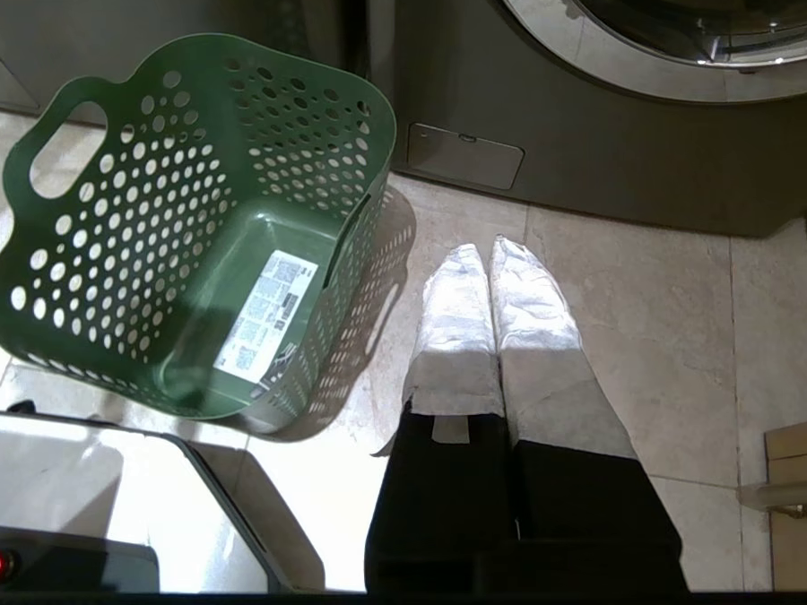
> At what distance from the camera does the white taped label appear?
Depth: 83.8 cm.
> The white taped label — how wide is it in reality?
It's about 7.0 cm across.
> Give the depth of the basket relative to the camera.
77.7 cm.
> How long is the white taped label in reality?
Around 19.1 cm, longest side.
